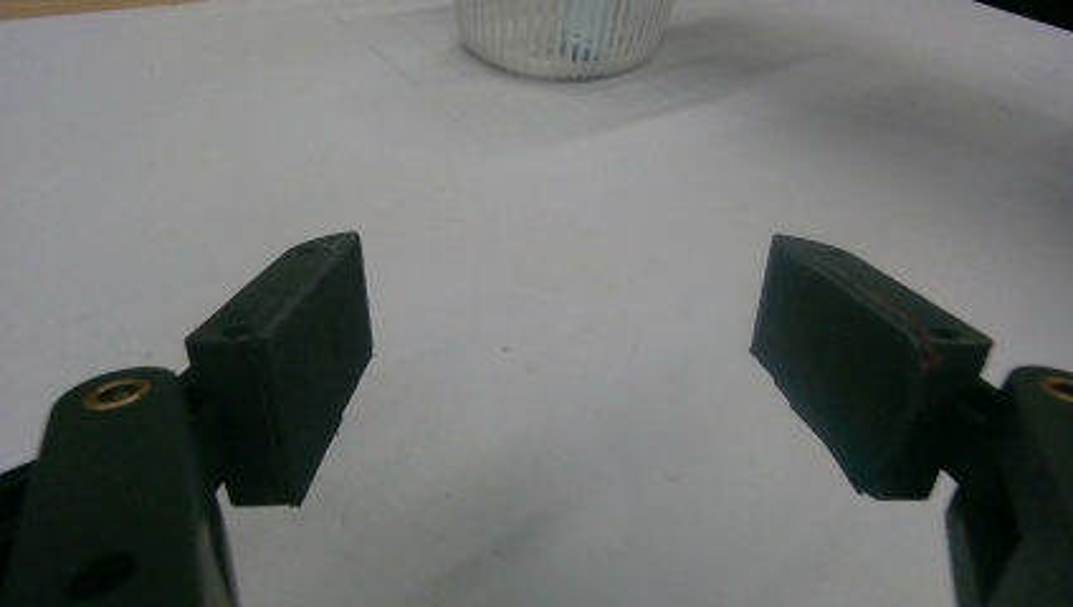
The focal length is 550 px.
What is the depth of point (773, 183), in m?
0.255
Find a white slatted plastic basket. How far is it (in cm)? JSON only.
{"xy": [550, 39], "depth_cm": 28.4}
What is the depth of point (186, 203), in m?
0.204
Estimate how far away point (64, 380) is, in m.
0.148
